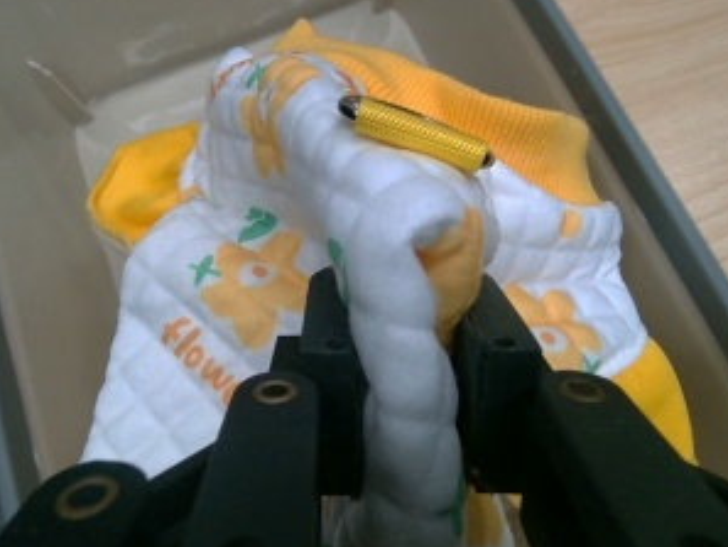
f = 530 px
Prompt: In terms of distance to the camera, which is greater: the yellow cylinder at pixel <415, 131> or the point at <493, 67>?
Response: The point at <493, 67>.

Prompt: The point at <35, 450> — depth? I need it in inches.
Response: 5.6 inches.

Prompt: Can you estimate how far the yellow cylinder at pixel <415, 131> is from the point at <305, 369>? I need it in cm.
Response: 4.0 centimetres.

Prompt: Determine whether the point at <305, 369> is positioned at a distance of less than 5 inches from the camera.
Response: Yes.

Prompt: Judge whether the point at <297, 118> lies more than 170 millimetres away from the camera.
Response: No.

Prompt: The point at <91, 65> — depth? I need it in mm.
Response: 236 millimetres.

